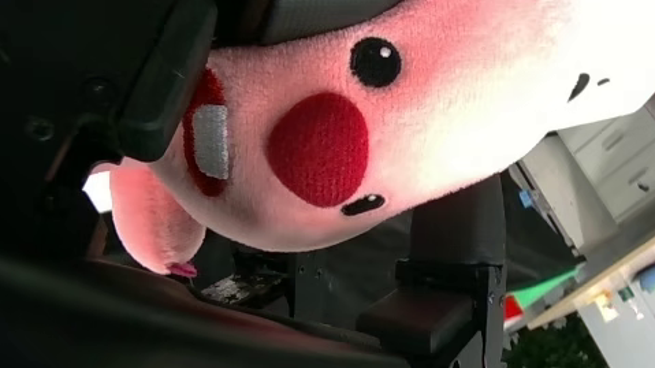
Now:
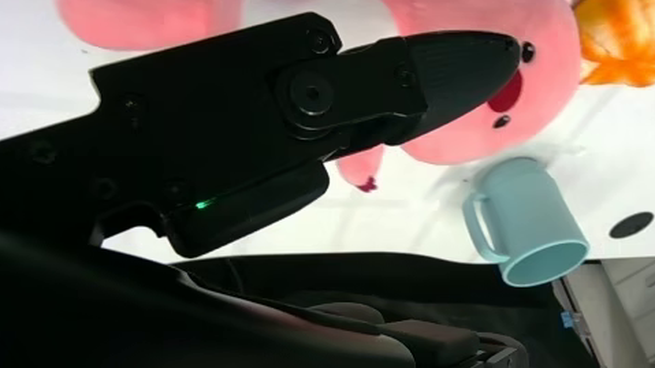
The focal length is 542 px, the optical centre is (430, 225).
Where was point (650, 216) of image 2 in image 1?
[586, 78]
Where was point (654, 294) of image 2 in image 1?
[613, 156]
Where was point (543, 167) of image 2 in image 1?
hidden
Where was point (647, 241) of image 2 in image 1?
[588, 104]
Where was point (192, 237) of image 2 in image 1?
on the gripper
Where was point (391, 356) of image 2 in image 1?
on the gripper
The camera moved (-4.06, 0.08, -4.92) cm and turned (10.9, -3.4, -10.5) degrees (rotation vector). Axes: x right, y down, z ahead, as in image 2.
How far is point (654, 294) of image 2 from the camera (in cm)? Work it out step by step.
In image 1: (613, 156)
Lens distortion: small
Without the rotation = (613, 156) rotated by (-10.9, 3.4, 10.5) degrees = (650, 297)
Disparity in x = 650 - 654 = -4 px, too small to triangulate
Depth by eye ≈ 216.4 cm
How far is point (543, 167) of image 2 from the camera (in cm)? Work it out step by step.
In image 1: hidden, so can't triangulate
Depth by eye ≈ 50.7 cm
